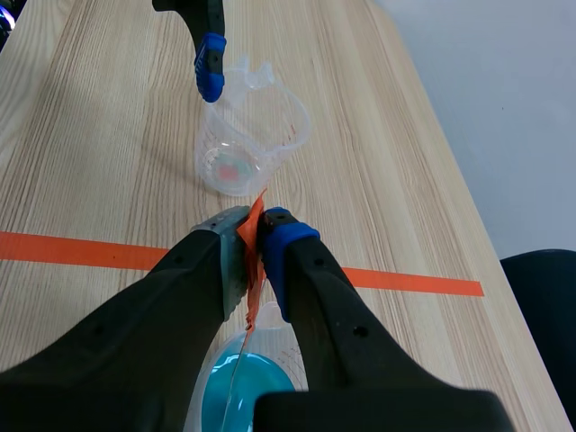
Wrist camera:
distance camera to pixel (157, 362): 7.1 cm.
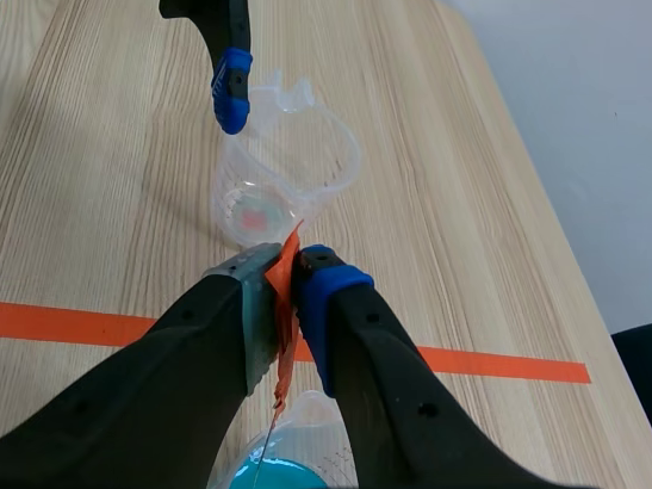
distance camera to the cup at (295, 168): 41.1 cm.
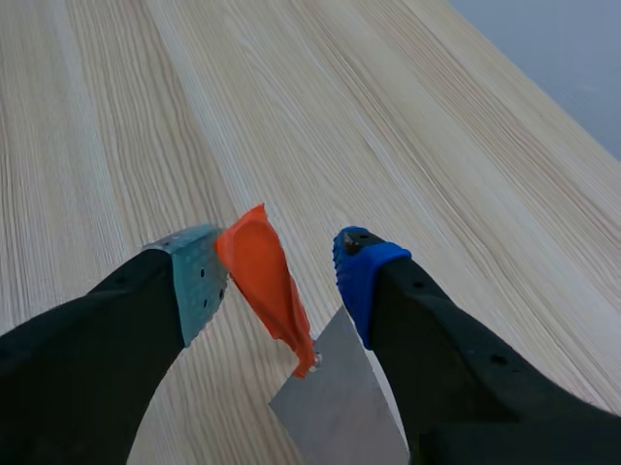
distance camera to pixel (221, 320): 25.2 cm.
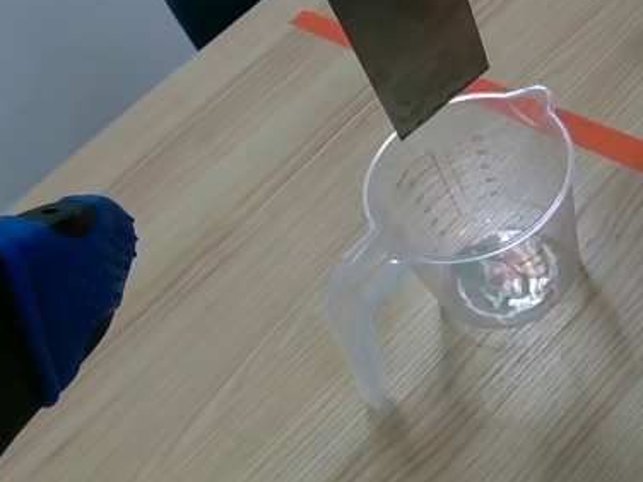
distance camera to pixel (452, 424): 31.7 cm.
